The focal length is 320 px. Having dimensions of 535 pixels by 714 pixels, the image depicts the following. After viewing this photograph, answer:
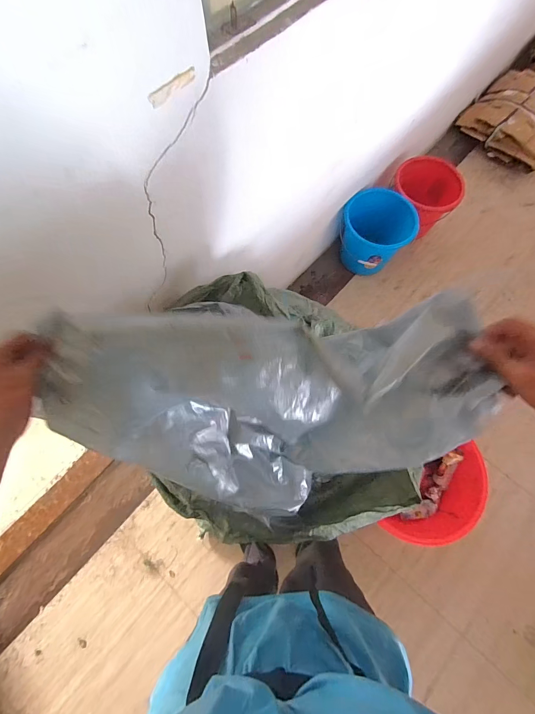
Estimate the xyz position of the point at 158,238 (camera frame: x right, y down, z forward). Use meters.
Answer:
(-0.226, -0.244, 0.662)

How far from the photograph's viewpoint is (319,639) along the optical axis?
398 millimetres

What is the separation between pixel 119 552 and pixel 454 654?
1226 mm

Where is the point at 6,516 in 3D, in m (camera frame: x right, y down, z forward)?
(-0.983, 0.600, 1.205)

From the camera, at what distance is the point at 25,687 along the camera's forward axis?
1051mm

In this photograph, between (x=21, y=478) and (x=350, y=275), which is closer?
(x=21, y=478)

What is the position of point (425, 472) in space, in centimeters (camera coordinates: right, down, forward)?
(61.5, 44.9, 124.5)

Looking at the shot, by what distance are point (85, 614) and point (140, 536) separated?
30.0 cm

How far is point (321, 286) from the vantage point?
1.564 m

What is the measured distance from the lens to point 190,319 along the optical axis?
12.99 inches

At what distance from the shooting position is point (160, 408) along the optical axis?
514 millimetres

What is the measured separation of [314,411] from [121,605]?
3.955 ft

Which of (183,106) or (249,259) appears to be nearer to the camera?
(183,106)

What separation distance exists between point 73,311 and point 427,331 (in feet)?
2.092

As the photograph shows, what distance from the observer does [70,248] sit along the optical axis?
0.578 metres

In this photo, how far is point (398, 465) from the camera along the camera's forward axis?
0.427 metres

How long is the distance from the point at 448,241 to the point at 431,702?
1.841 metres

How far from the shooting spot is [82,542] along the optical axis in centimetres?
120.8

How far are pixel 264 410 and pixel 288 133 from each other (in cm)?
124.1

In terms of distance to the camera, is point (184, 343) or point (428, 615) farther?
point (428, 615)

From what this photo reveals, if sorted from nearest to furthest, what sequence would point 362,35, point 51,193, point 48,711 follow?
point 51,193, point 48,711, point 362,35

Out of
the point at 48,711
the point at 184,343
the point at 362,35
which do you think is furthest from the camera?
the point at 362,35

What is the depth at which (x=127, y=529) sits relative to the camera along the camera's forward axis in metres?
1.215
